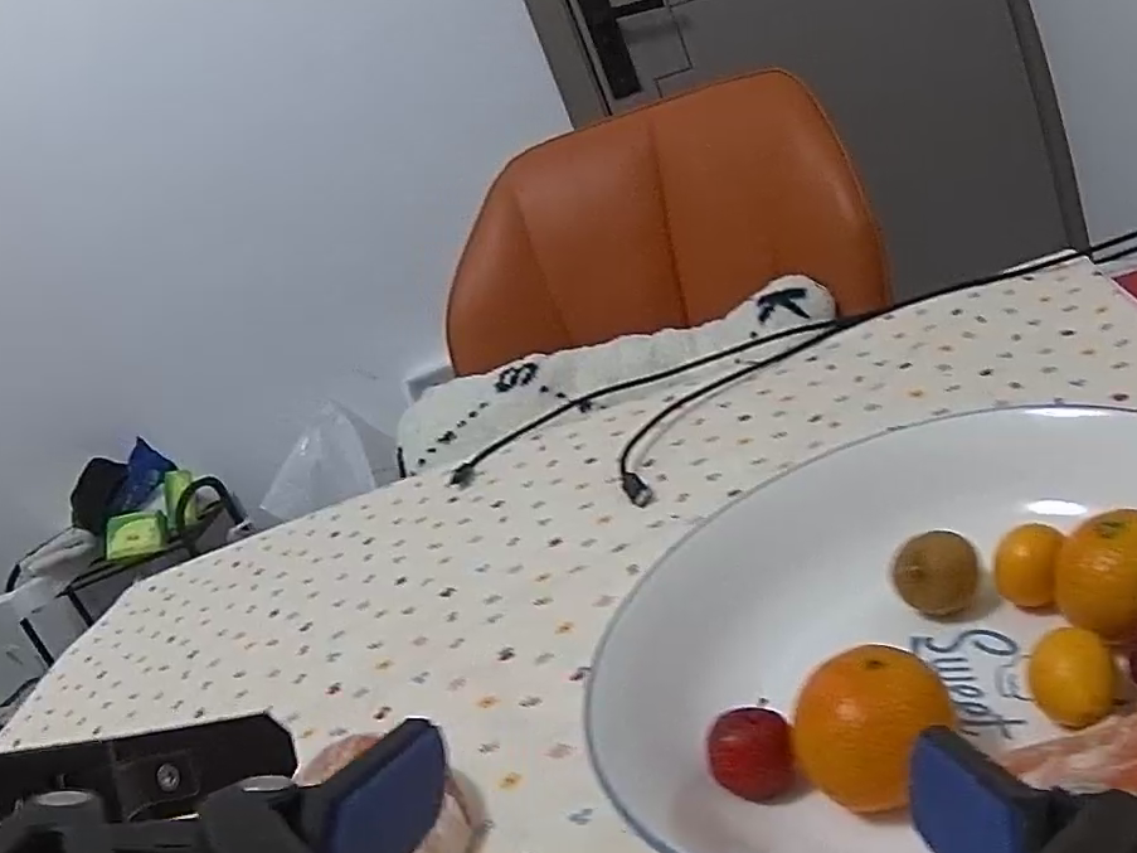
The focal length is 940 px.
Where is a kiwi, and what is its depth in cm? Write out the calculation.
Location: (933, 572)
Edge pixels: (890, 575), (982, 575)
Size in pixels = 982 − 890 = 92 px
True size ≈ 2.8 cm
Distance = focal length × true size / size in pixels = 940 × 2.8 / 92 = 28.6 cm
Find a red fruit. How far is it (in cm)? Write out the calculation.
Location: (751, 749)
Edge pixels: (739, 709), (761, 804)
Size in pixels = √((761 − 739)² + (804 − 709)²) = 98 px
True size ≈ 2.6 cm
Distance = focal length × true size / size in pixels = 940 × 2.6 / 98 = 24.9 cm
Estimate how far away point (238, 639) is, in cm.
47.6
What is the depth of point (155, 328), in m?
1.784
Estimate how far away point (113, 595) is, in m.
1.871
